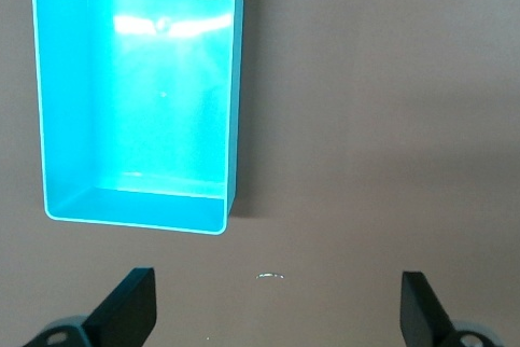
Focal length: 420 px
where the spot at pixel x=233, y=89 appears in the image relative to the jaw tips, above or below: above
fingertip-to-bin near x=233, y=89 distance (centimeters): 38.7
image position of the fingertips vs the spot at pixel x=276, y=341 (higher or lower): higher
